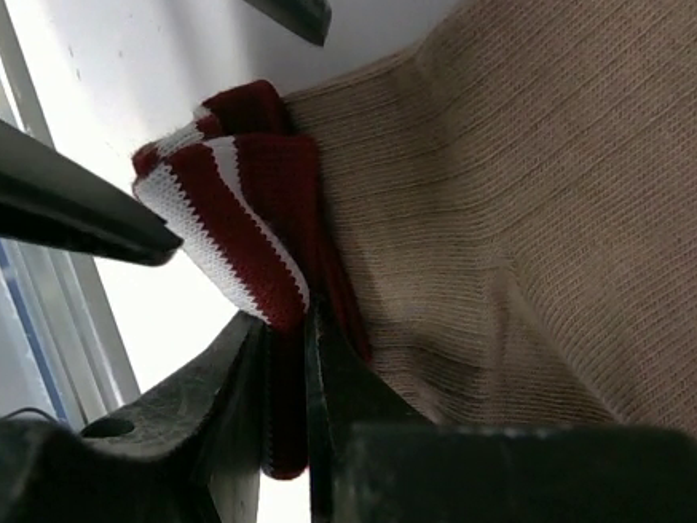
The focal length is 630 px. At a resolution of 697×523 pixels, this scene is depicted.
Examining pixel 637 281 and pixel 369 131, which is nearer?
pixel 637 281

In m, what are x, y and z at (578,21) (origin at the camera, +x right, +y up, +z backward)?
(0.037, 0.038, -0.101)

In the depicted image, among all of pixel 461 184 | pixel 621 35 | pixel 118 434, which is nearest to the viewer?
pixel 118 434

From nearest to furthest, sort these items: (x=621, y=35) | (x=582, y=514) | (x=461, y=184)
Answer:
(x=582, y=514) → (x=621, y=35) → (x=461, y=184)

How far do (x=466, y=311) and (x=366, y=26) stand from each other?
61 mm

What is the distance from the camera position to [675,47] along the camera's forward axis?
0.308ft

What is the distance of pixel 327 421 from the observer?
0.08 metres

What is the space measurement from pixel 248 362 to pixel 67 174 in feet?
0.14

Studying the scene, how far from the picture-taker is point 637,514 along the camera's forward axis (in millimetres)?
33

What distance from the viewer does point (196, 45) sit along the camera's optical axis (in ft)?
0.52

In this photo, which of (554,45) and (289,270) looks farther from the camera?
(289,270)

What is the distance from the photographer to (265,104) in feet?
0.43

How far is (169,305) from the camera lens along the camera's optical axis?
20.8 cm

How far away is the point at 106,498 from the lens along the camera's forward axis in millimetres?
46

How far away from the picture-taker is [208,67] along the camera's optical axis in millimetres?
157

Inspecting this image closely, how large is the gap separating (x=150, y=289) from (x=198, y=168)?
107 millimetres

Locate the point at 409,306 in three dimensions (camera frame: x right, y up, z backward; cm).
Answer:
(1.3, -1.0, -13.7)

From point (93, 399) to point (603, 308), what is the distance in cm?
23.1

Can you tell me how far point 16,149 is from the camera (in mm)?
93

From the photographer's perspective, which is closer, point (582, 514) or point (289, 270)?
point (582, 514)

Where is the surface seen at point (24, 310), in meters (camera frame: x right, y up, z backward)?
(-0.152, -0.023, -0.286)

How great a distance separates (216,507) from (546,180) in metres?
0.08

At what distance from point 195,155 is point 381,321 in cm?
5.6
